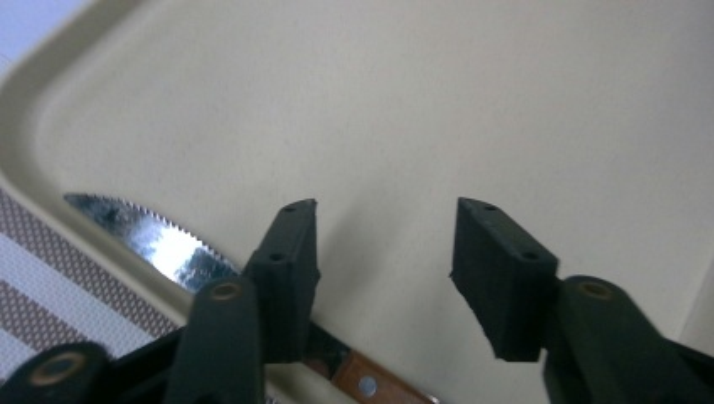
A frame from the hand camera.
The camera's distance to the surface at x=463, y=307 comes out to 142 mm.
distance from the surface at x=265, y=221 to the surface at x=431, y=359 is roughly 81 mm
As the crow flies, the surface at x=553, y=315 to the surface at x=598, y=111 is 142 mm.
As far as I can tell, the surface at x=553, y=315 is 69 mm from the camera.
Relative to the camera, the surface at x=265, y=221 sits at a depth of 139 mm.
